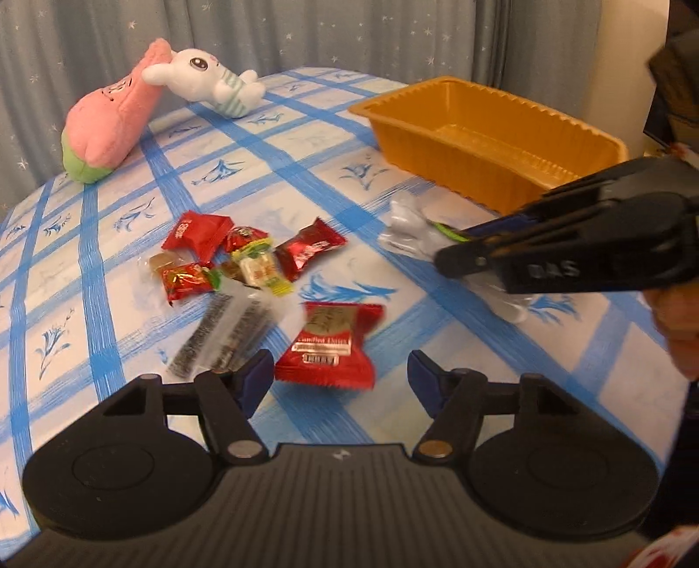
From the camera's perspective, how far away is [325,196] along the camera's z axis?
0.29 meters

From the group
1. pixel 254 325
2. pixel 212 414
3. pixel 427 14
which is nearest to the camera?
pixel 212 414

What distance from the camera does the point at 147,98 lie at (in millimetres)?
362

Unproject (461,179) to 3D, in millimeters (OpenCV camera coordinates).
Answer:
(107, -86, 267)

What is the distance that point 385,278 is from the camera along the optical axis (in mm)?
227

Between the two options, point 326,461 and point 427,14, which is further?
point 427,14

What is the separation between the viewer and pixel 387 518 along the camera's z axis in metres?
0.04

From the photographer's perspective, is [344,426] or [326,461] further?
[344,426]

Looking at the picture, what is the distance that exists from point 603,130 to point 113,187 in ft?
5.74

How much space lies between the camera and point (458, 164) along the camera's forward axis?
0.25 m

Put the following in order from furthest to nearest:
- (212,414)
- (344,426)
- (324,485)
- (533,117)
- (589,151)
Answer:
(533,117) → (589,151) → (344,426) → (212,414) → (324,485)

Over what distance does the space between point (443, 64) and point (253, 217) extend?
106.7cm

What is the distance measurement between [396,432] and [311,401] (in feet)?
0.16

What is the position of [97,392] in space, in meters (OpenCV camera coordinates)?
(-0.171, 0.081, 0.171)

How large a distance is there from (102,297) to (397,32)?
1102 millimetres

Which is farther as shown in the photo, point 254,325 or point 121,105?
point 121,105

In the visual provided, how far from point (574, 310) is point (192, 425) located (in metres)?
0.27

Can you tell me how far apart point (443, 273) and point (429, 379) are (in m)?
0.09

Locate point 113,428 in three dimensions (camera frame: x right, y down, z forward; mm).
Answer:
(-53, 36, 57)

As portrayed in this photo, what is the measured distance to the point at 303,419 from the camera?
0.16 meters

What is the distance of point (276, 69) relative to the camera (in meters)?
0.70

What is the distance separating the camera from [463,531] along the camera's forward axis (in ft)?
0.12

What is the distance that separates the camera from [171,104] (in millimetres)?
547
